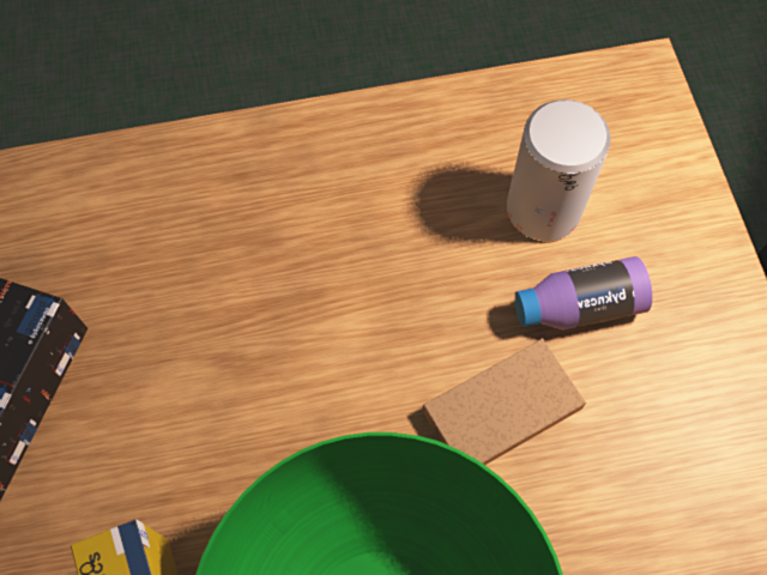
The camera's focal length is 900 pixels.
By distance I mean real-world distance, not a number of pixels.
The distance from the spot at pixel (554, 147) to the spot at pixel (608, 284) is 4.7in.
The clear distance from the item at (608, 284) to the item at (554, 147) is 1.5in.
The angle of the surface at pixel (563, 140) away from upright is 90 deg.
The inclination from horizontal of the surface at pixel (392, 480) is 51 deg.
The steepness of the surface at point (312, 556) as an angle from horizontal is 32 deg.
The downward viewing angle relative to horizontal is 66 deg.
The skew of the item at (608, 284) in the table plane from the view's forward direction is 79 deg.
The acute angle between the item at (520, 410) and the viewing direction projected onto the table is 62 deg.
